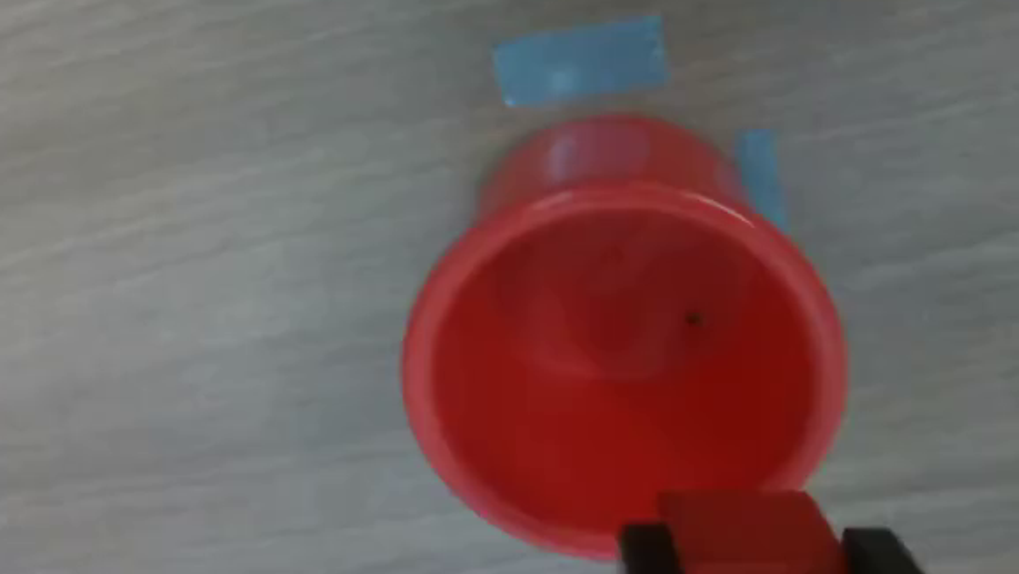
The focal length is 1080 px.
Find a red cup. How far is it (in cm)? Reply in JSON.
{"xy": [624, 341], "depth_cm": 30.0}
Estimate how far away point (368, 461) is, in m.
0.333
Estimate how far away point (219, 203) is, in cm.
30.0
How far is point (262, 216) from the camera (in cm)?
30.1
